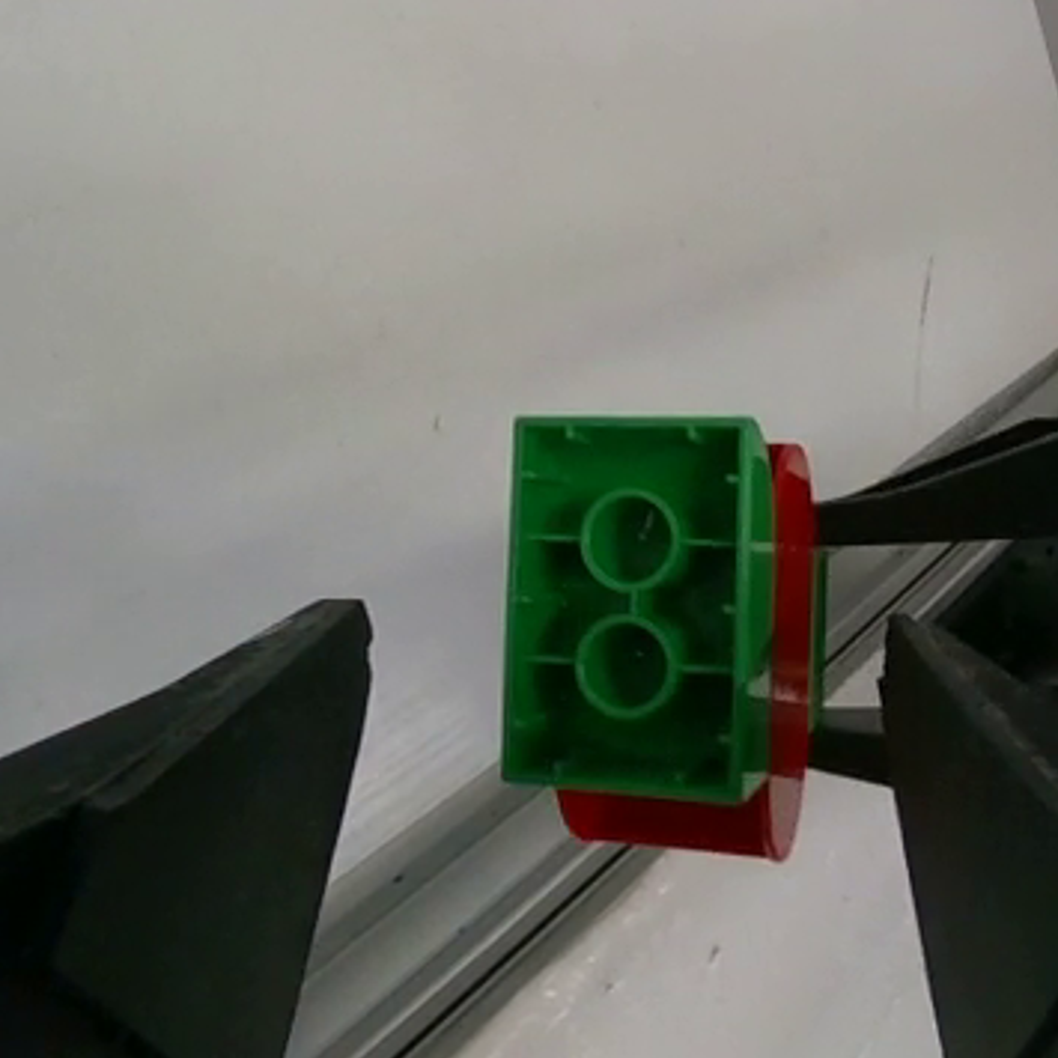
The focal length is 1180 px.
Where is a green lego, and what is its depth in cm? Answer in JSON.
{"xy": [642, 514], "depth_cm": 15.3}
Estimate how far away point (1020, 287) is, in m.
0.69
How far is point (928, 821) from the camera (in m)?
0.12
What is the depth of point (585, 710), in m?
0.15
